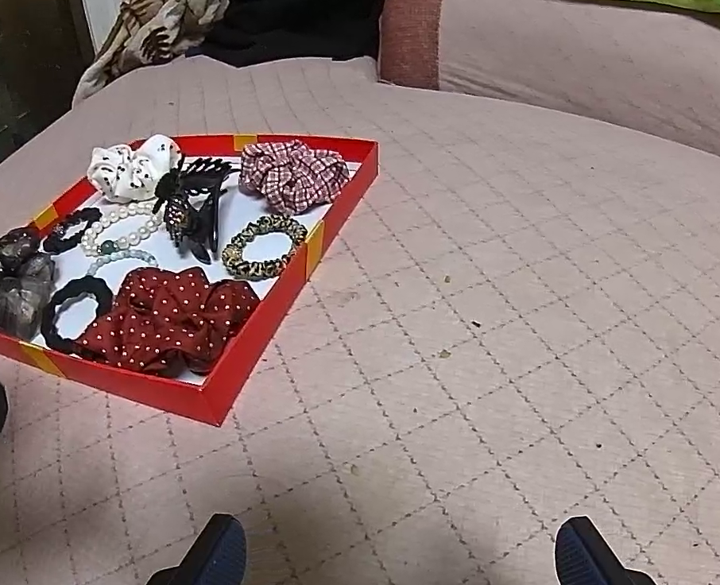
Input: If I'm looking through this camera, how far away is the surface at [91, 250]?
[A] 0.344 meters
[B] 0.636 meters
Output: A
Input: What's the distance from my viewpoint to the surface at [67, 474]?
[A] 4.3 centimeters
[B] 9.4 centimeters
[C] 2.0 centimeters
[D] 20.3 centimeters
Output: D
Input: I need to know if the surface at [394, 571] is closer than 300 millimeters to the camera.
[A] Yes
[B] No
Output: A
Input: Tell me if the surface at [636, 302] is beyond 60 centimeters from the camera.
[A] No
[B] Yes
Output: A
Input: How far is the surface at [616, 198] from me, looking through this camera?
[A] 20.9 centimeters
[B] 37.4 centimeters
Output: B
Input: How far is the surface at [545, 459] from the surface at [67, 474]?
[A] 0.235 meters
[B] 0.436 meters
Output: A
